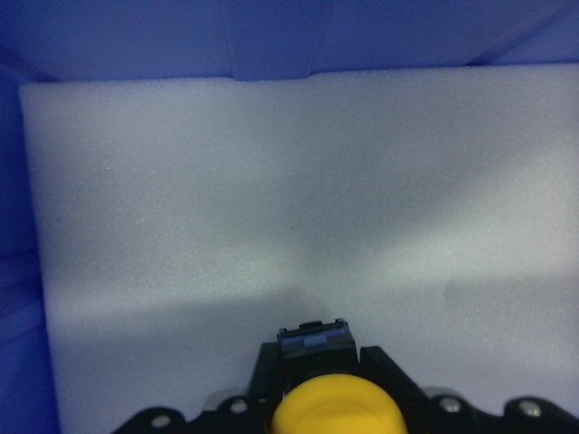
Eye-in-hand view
How far sideways, vertically and forward or back is the blue plastic bin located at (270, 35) from the tool tip?
It's 19 mm to the left, 120 mm up and 4 mm back.

How far off is the yellow-capped push button from the hand's fingertips?
Around 51 mm to the yellow-capped push button.

